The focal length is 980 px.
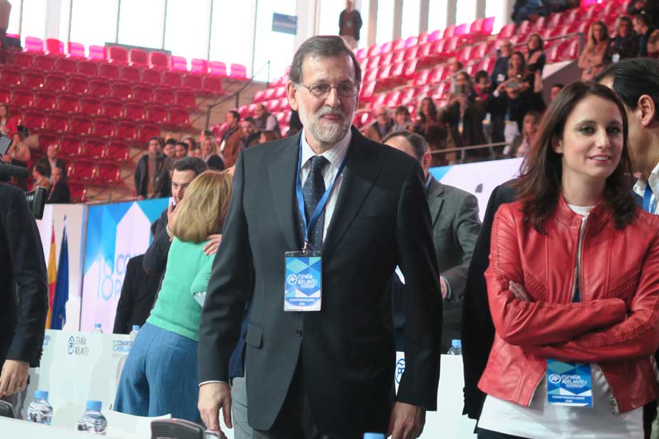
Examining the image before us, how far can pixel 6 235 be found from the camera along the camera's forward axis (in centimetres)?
345

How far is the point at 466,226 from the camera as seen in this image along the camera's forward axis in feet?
13.1

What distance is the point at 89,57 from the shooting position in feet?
62.0

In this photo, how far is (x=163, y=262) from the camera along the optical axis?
4205 millimetres

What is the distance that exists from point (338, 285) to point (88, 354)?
3.47 metres

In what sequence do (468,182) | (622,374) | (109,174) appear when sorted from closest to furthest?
(622,374)
(468,182)
(109,174)

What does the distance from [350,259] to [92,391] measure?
11.4 feet

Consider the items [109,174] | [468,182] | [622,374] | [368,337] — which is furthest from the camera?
[109,174]

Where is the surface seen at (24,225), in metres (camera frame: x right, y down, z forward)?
(-1.08, 0.02, 3.45)

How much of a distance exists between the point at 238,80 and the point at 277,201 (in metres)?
17.5

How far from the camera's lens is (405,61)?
16583mm

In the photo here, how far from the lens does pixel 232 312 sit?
2462mm

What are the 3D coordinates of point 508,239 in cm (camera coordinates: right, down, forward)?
(38, 4, 207)

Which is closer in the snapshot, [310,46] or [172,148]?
[310,46]

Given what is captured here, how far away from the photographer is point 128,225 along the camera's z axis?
409 inches

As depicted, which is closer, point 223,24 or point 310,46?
point 310,46

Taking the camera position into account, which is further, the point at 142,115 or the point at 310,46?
the point at 142,115

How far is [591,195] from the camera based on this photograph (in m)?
2.09

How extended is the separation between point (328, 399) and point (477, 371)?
1.15ft

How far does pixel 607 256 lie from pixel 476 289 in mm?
388

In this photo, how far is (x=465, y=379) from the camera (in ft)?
7.38

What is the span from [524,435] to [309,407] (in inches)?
21.8

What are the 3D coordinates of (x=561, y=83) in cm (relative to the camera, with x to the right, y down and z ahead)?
(260, -152, 1095)
